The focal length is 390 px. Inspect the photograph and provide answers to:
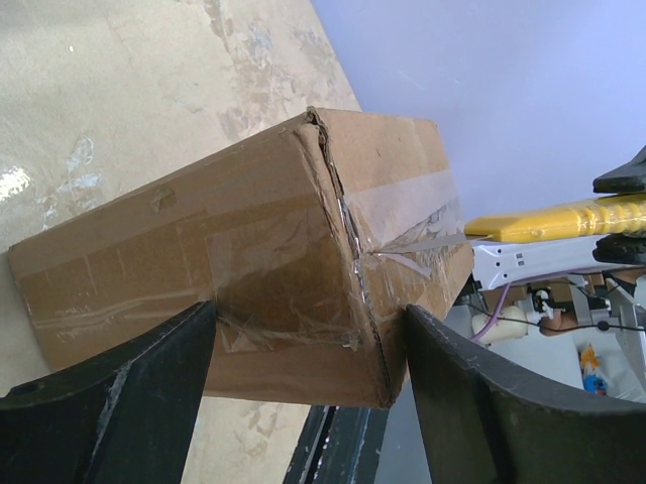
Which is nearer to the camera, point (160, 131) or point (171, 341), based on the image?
point (171, 341)

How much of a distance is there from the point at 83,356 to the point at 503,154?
784mm

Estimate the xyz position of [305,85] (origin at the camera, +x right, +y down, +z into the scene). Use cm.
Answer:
(-3.6, -24.0, 58.6)

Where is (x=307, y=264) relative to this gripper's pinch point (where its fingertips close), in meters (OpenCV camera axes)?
(0.002, -0.019, -0.032)

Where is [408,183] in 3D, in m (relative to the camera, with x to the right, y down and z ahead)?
(0.034, -0.027, 0.170)

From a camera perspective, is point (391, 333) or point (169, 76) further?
point (169, 76)

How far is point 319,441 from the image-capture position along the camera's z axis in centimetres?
43.3

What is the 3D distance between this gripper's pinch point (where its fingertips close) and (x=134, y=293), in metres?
0.076

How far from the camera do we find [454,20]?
0.668 meters

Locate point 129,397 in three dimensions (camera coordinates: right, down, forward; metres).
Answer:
(-0.042, 0.032, 0.082)

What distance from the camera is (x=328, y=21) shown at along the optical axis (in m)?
0.721

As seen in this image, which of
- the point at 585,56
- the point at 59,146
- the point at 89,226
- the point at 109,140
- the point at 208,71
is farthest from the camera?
the point at 585,56

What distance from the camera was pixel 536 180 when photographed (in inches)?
31.04

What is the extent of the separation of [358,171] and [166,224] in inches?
2.87

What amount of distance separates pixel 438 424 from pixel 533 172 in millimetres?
802

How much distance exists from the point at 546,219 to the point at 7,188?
28.9 cm

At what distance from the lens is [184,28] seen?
396 mm

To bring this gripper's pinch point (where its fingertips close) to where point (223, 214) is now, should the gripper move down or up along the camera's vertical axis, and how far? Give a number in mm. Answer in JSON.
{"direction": "up", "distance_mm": 35}

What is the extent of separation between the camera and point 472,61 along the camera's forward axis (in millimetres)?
696

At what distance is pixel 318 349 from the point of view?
12.2cm

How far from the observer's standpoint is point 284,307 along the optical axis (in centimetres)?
12.5

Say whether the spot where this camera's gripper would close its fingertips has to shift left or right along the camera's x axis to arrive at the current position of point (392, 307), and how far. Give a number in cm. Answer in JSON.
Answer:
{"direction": "right", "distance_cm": 2.9}

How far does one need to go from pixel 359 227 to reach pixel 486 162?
0.766 meters

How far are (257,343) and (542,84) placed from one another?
2.449 ft

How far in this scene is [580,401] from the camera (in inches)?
2.39

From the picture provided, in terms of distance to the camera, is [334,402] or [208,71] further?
[208,71]

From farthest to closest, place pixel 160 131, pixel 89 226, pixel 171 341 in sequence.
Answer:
1. pixel 160 131
2. pixel 89 226
3. pixel 171 341
